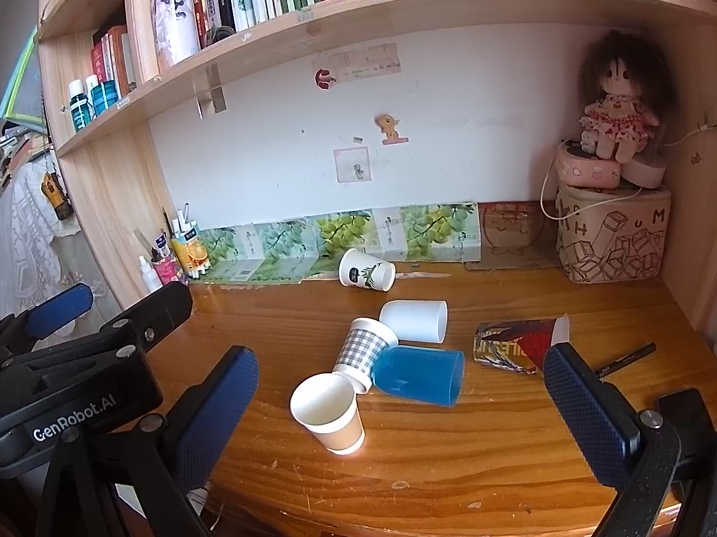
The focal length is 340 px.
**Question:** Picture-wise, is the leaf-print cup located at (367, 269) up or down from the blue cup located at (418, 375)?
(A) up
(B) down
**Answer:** (A) up

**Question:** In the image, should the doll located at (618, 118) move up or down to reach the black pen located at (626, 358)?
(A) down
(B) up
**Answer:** (A) down

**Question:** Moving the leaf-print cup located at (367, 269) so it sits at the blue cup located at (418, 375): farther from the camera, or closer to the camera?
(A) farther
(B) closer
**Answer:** (B) closer

